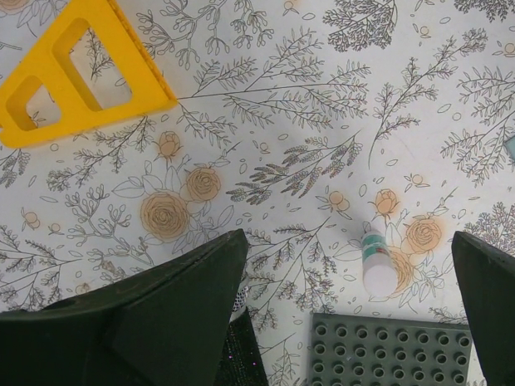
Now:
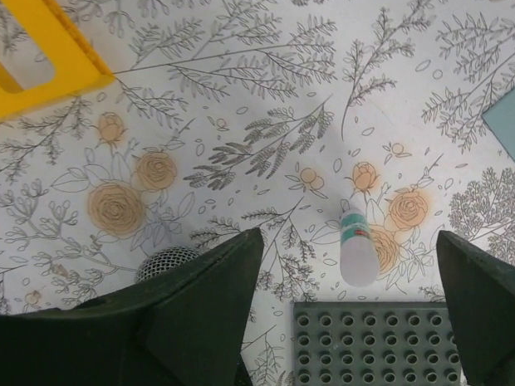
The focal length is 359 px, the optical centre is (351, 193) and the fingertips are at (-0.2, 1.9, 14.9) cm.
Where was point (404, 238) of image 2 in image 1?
[419, 261]
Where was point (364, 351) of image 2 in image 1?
[375, 364]
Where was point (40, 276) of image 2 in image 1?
[91, 270]
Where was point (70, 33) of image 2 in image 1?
[148, 64]
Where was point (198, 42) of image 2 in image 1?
[251, 77]
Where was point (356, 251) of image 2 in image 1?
[377, 267]
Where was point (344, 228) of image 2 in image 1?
[365, 247]
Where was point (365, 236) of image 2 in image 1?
[385, 253]
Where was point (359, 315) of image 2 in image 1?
[372, 329]
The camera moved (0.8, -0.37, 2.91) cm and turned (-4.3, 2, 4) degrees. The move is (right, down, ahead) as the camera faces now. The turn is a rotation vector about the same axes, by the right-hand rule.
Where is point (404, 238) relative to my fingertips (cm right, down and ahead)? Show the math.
In image 1: (419, 261)
Lens distortion: small
With the camera's turn undone = (419, 261) rotated by (4.3, -2, -4) degrees = (409, 229)
Parallax in y = 229 − 238 = -9 px, too small to triangulate
Depth by eye ≈ 25.9 cm
Right of the camera = (x − centre x) × depth / focal length = (404 − 351) × 25.9 / 359 = 3.8 cm
Down from the camera = (y − centre y) × depth / focal length = (238 − 193) × 25.9 / 359 = 3.2 cm
Offset = (right, down, depth) − fingertips = (3.8, 3.2, 25.9) − (-0.2, 1.9, 14.9) = (4.0, 1.3, 11.0) cm
Between the fingers? no
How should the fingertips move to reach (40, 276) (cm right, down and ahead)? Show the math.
In image 1: (91, 270)
Lens distortion: small
With the camera's turn undone = (91, 270) rotated by (4.3, -2, -4) degrees = (81, 262)
Parallax in x = 81 − 40 = 41 px
Pixels from centre = 81 − 351 = -270 px
Depth = (focal length × move right − pixels from centre × move ahead) / parallax = (359 × 0.8 − (-270) × 2.91) / 41 = (287.2 − (-785.7)) / 41 = 1072.9 / 41 = 26.2 cm
Right of the camera ≈ -23.1 cm
Down from the camera ≈ 6.2 cm
Offset = (right, down, depth) − fingertips = (-23.1, 6.2, 26.2) − (-0.2, 1.9, 14.9) = (-22.9, 4.3, 11.3) cm
Between the fingers? no
